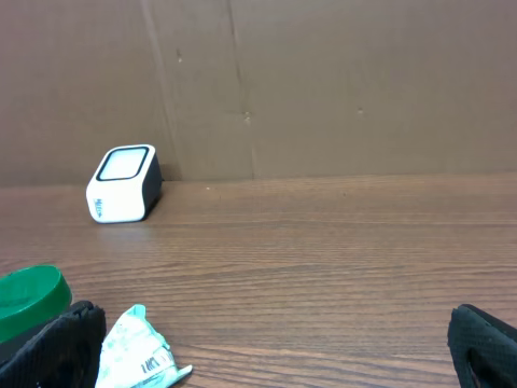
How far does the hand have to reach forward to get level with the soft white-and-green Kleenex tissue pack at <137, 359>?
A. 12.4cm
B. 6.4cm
A
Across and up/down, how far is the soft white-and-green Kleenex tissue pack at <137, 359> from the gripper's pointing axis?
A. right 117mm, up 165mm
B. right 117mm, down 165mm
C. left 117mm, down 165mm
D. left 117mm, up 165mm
C
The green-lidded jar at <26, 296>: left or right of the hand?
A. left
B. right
A
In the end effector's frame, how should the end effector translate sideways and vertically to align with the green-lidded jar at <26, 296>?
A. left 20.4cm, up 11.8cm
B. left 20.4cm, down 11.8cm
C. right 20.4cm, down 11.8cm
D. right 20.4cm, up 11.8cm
B
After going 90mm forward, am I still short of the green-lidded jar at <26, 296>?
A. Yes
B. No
A
